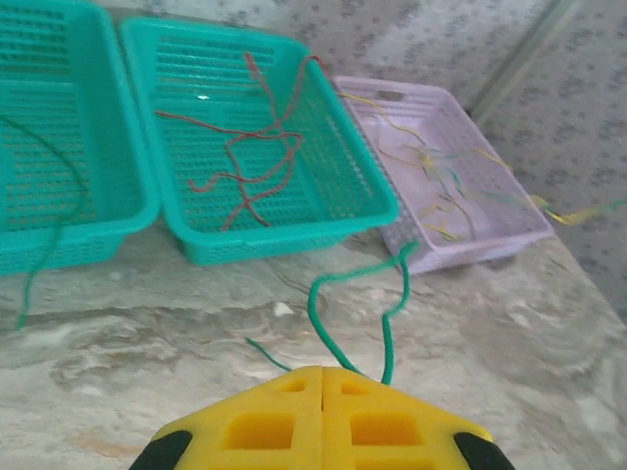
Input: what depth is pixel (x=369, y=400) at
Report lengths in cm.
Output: approximately 7.3 centimeters
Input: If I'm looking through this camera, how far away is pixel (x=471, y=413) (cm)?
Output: approximately 47.7 centimeters
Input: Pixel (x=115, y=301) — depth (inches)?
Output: approximately 16.1 inches
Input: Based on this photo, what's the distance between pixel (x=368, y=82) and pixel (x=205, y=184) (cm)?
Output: approximately 33.1 centimeters
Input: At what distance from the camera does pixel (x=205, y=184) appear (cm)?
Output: approximately 53.1 centimeters
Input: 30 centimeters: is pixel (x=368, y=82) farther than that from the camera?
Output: yep
